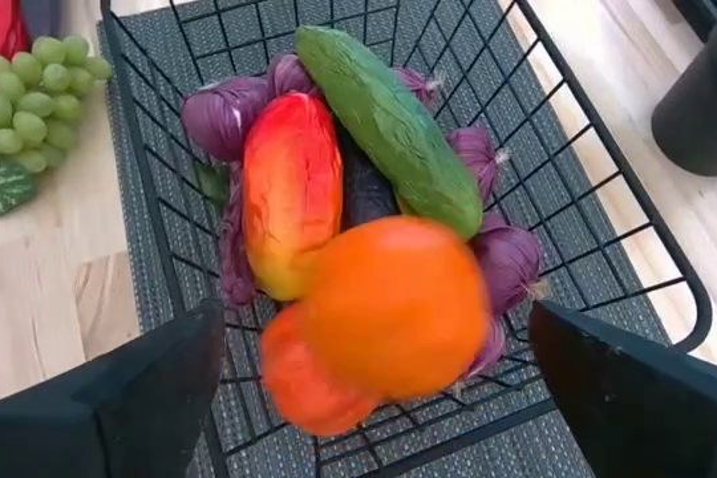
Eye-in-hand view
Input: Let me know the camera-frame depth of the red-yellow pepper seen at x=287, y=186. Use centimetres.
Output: 23.1 cm
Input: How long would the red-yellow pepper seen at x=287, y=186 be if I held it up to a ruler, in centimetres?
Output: 12.0 cm
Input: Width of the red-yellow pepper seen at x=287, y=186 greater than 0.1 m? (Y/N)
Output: N
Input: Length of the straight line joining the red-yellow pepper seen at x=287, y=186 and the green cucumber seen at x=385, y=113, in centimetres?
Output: 6.4 cm
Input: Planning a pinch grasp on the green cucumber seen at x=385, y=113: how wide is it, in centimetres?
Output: 3.9 cm
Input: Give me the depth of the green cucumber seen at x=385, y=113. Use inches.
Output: 8.8 in
